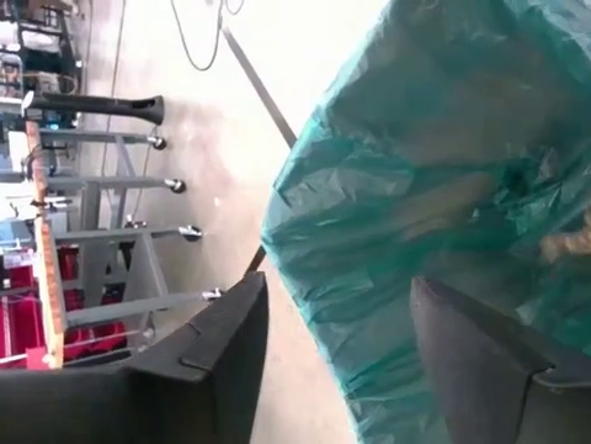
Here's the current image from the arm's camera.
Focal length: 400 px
Operator: the depth at the surface at 221,375?
Robot: The z-distance from the camera to the surface at 221,375 is 6.2 cm.
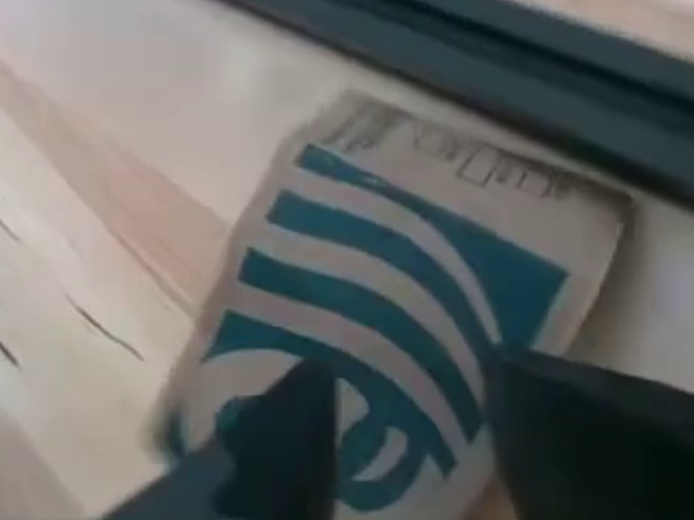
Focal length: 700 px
Operator: the depth at the surface at 482,183?
Robot: The z-distance from the camera to the surface at 482,183 is 14.5 cm.
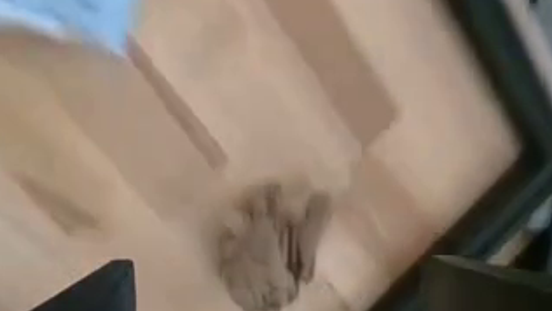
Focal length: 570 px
Operator: the depth at the surface at 254,268?
Robot: The z-distance from the camera to the surface at 254,268 is 27.9 cm.
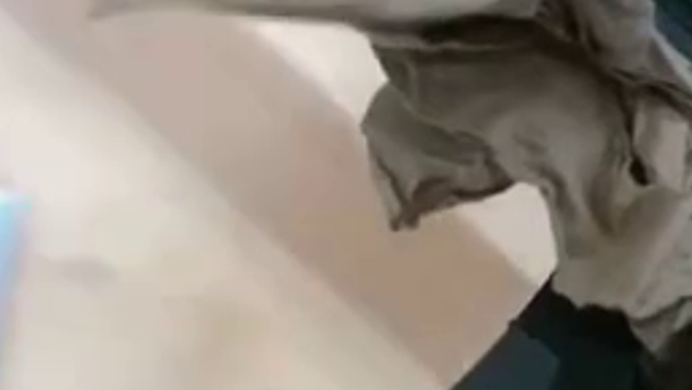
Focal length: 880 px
Operator: the depth at the surface at 111,224?
Robot: The z-distance from the camera to the surface at 111,224 is 19.0 cm.
